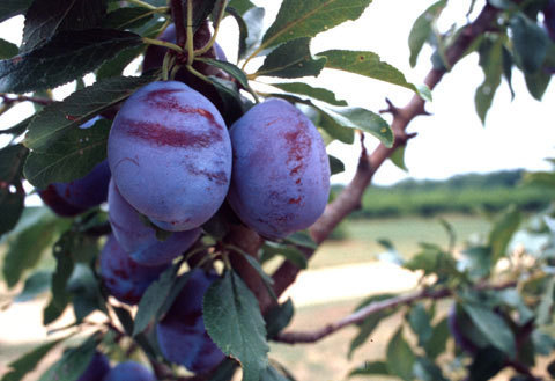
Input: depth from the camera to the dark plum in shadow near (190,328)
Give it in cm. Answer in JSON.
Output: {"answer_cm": 37.4}
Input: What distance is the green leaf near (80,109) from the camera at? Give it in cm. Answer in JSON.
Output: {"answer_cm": 28.7}
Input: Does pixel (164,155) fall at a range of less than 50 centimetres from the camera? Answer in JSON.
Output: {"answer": true}
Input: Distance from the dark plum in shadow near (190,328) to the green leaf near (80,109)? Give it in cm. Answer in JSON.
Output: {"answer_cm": 13.6}
